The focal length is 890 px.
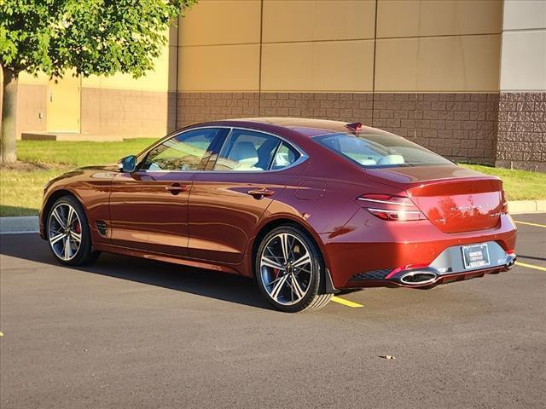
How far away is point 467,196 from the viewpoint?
701 cm

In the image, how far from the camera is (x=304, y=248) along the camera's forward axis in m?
7.11

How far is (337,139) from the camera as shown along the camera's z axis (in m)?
7.59

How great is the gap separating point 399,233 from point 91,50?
11.3 m

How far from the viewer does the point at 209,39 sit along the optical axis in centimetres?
2891

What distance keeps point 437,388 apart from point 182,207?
3551 mm

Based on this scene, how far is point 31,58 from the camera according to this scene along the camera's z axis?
16.8m

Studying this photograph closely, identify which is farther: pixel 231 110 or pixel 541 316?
pixel 231 110

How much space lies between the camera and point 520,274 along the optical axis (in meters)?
9.04

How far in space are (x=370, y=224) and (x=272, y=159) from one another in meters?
1.27

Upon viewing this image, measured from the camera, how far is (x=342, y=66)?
2573cm

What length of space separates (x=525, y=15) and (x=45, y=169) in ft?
38.5

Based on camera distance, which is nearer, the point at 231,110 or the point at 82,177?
the point at 82,177

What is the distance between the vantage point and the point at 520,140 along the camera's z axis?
2184cm

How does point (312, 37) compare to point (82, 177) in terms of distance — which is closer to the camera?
point (82, 177)

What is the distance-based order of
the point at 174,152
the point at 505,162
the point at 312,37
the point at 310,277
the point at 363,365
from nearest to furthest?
the point at 363,365, the point at 310,277, the point at 174,152, the point at 505,162, the point at 312,37

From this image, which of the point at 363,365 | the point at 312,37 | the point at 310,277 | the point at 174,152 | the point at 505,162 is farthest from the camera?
the point at 312,37

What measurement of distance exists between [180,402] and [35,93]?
23.3 m

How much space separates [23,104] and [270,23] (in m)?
7.88

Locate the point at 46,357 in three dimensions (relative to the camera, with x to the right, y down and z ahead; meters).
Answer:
(-1.52, 1.03, 5.94)

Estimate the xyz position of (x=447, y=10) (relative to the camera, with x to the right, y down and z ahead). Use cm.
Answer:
(463, -515, 2353)

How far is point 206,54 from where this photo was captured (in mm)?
29016

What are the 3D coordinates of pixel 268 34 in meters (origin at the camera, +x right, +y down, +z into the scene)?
(-0.14, -5.25, 27.36)
